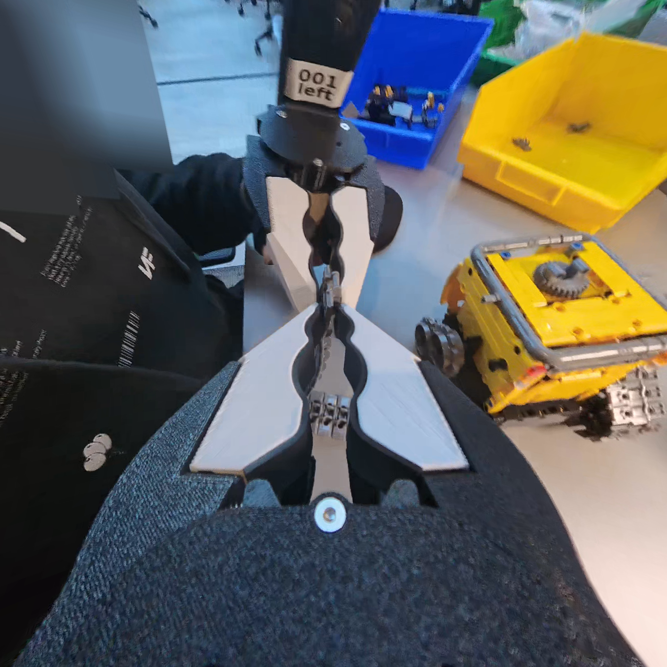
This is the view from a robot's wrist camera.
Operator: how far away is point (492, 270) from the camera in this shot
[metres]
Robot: 0.180 metres
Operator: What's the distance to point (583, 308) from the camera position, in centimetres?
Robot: 15.8 centimetres
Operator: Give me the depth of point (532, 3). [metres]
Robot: 0.501 metres
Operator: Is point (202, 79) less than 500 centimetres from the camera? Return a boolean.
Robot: true
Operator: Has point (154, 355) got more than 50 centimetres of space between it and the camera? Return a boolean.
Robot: false
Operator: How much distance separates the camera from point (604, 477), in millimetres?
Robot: 217 millimetres
